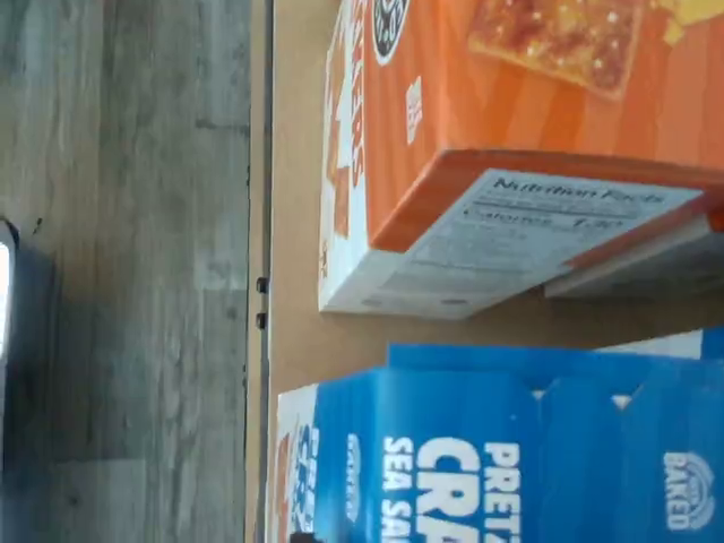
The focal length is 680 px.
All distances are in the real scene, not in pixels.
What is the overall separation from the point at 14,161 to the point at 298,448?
3.180 ft

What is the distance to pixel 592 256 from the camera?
0.21 m

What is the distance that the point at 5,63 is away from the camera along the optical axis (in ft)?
3.42

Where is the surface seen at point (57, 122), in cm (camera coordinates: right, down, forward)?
(-47.5, -24.3, 103.9)

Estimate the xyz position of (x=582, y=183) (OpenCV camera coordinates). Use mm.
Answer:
(45, -21, 145)

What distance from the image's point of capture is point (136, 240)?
1.02 m

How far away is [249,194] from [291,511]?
0.85 metres

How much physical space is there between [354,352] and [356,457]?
20.1 cm

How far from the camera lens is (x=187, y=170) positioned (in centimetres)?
106.2

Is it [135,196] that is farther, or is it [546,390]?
[135,196]

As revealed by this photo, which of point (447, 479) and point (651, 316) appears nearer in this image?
point (447, 479)

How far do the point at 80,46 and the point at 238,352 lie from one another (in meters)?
0.54

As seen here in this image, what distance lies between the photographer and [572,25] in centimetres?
13.8

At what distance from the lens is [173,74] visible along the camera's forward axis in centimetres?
109.1

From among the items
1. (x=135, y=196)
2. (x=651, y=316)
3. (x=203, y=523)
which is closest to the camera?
(x=651, y=316)

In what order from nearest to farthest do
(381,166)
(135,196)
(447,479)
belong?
(447,479) < (381,166) < (135,196)

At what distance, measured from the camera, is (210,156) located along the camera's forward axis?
1074 mm

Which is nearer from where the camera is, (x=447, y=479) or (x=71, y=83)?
(x=447, y=479)

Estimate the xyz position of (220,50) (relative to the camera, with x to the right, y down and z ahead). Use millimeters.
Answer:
(-247, -379, 1116)

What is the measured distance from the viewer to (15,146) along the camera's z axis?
3.345ft

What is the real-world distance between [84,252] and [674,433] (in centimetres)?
100.6

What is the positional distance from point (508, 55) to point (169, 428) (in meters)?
0.94

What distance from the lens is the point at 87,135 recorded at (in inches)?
41.10
